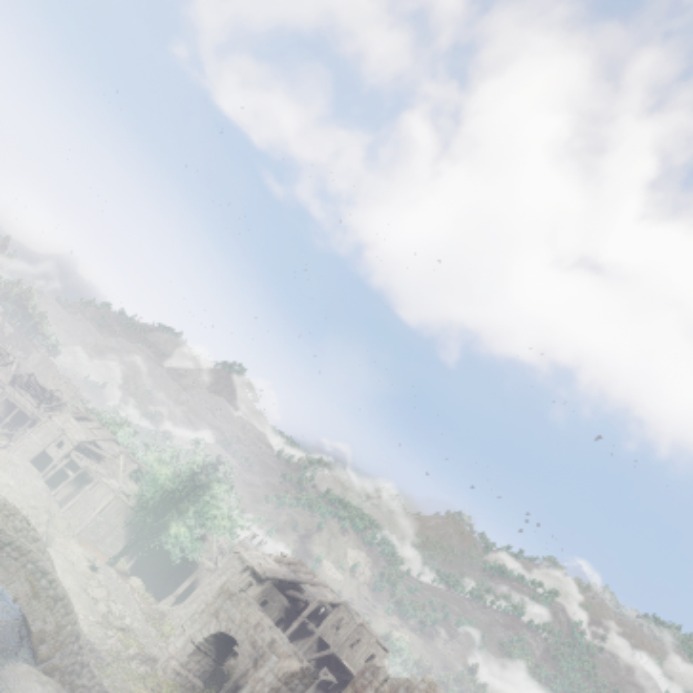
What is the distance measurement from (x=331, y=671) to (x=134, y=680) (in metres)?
18.2

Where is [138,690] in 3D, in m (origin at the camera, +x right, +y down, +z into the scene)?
(-10.70, 17.65, 28.81)

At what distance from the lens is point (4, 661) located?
73.5 feet

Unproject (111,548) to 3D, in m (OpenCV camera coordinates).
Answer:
(-22.39, 19.37, 54.45)

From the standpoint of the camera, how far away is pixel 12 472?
49637 millimetres

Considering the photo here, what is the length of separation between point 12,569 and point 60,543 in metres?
22.0

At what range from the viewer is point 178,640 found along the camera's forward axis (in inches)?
1301

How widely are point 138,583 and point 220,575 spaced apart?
912 cm

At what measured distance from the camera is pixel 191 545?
49.3 m

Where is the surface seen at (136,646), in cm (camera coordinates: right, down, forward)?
(-1260, 1797, 3383)

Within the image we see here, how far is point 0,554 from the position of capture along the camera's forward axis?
2103 centimetres

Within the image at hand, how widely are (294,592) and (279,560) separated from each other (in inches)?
197

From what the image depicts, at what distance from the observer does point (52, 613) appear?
74.7 ft

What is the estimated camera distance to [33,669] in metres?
22.6

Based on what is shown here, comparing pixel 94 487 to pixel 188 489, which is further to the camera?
pixel 94 487

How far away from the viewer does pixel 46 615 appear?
22584 millimetres

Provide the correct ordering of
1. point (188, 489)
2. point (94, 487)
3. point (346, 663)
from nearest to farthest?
point (346, 663) < point (188, 489) < point (94, 487)

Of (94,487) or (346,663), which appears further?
(94,487)

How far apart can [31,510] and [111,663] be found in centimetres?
1446

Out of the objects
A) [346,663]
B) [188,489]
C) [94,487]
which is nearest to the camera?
[346,663]

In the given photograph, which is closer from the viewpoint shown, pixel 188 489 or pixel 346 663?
pixel 346 663

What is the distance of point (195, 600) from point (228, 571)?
3.25 meters

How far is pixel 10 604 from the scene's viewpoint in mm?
30031
